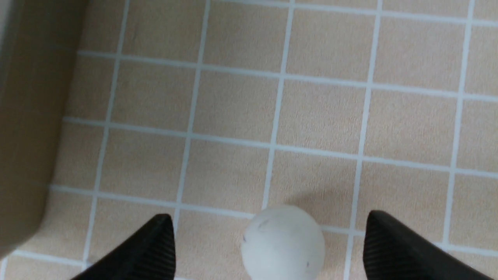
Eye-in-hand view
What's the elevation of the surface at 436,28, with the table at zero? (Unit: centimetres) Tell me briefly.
Relative to the table, the height of the surface at 436,28 is 0.0 centimetres.
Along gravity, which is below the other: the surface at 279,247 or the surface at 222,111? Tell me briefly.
Of the surface at 279,247 and the surface at 222,111, the surface at 222,111 is lower.
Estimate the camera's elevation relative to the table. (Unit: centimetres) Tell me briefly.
The camera is 19.3 centimetres above the table.
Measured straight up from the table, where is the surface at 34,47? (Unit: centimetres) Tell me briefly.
Relative to the table, the height of the surface at 34,47 is 5.1 centimetres.
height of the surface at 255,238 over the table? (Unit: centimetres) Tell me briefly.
The surface at 255,238 is 3.3 centimetres above the table.
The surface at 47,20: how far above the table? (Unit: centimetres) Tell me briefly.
Relative to the table, the height of the surface at 47,20 is 4.4 centimetres.
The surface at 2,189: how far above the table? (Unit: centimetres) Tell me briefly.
The surface at 2,189 is 5.3 centimetres above the table.
